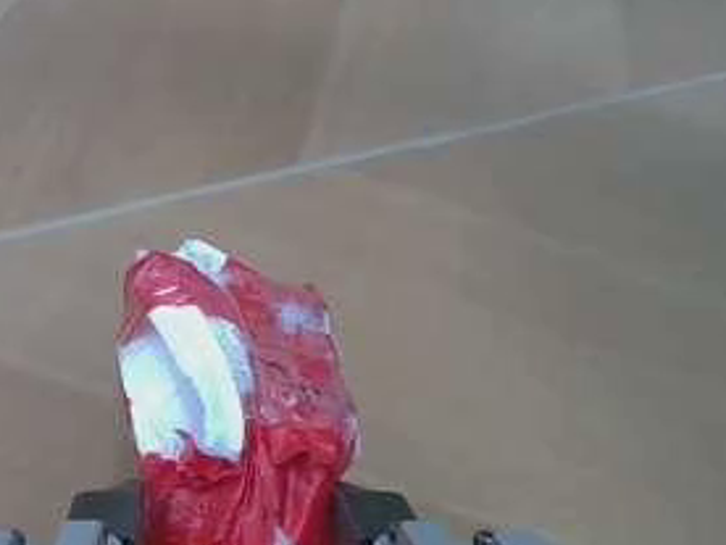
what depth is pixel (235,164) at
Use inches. 15.4
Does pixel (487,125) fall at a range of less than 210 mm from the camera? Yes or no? No
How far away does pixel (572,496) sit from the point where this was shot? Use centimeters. 32.3
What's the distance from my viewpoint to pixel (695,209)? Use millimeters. 468
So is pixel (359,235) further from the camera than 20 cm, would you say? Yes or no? Yes
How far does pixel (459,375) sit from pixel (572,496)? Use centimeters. 5.1
